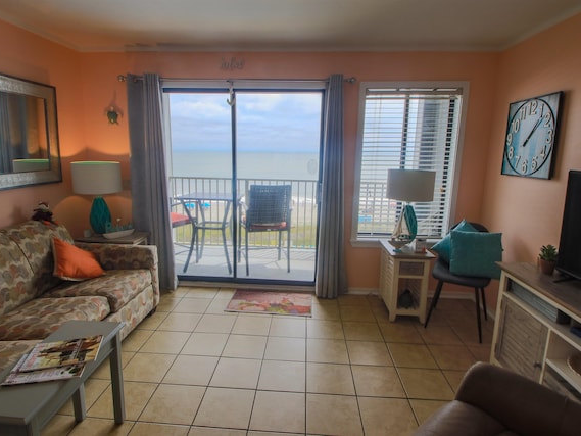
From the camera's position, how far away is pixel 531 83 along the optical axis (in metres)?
2.69

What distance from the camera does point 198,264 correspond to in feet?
14.5

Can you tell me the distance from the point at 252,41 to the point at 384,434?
3.21 meters

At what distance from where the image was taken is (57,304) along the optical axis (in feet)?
7.23

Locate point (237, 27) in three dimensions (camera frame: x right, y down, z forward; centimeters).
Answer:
(-44, -158, 275)

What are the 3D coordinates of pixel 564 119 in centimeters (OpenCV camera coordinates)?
(190, -68, 234)

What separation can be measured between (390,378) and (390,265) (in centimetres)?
109

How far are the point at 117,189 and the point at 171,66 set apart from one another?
1322mm

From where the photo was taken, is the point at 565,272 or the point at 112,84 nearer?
the point at 565,272

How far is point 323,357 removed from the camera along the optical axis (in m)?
2.48

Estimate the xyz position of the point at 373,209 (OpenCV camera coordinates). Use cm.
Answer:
(87, -9, 352)

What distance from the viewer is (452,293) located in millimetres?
3594

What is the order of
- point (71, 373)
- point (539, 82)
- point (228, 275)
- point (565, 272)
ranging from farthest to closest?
point (228, 275) → point (539, 82) → point (565, 272) → point (71, 373)

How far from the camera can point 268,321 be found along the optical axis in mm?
3011

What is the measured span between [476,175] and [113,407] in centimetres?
354

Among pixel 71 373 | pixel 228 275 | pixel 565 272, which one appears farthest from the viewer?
pixel 228 275

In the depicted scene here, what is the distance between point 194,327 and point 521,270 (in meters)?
2.51

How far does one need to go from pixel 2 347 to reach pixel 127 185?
207 cm

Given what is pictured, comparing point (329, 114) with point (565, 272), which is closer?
point (565, 272)

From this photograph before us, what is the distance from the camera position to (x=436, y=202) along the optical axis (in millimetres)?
3478

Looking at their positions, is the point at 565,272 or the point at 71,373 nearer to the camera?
the point at 71,373

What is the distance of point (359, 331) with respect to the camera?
2864 millimetres

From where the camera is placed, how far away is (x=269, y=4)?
233cm
